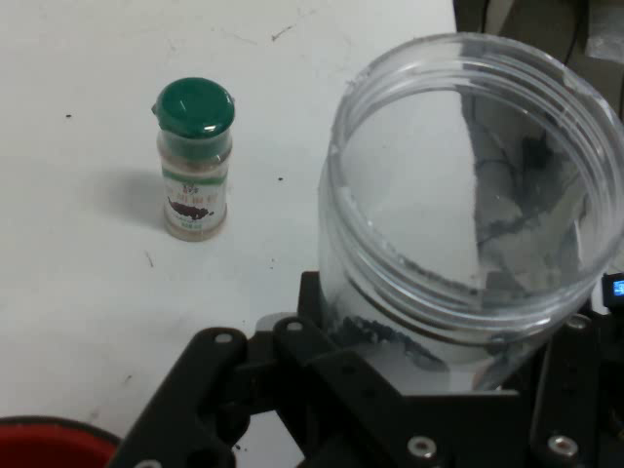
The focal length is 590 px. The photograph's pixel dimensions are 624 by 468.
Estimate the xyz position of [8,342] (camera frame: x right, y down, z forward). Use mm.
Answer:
(-163, 59, 318)

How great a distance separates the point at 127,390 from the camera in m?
0.315

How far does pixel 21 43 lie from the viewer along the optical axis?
1.379ft

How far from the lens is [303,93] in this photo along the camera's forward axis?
1.431 ft

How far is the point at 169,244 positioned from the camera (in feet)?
1.181

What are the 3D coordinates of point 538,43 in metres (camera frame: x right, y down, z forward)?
(0.490, -0.413, 1.291)

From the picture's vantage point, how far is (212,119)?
28.1cm

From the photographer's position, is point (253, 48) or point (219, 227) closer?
point (219, 227)

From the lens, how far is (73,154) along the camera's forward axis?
15.00 inches

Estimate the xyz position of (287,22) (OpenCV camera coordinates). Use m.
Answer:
(-0.020, -0.167, 0.469)

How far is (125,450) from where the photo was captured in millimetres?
99

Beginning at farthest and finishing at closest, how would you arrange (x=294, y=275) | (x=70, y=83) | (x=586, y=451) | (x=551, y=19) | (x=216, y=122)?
(x=551, y=19) > (x=70, y=83) > (x=294, y=275) > (x=216, y=122) > (x=586, y=451)

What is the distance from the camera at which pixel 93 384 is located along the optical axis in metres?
0.314

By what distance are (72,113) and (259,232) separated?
0.151m

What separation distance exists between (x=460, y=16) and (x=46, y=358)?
1.146 metres

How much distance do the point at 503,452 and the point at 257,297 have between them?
25.8cm

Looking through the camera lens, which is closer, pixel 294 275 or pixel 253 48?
pixel 294 275

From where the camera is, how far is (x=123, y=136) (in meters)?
0.394

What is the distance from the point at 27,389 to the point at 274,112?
0.236 meters

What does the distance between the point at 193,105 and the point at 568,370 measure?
214mm

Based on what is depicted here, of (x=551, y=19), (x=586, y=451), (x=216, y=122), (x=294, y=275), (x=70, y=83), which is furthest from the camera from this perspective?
(x=551, y=19)

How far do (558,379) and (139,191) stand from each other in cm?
30.6

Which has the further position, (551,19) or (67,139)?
(551,19)
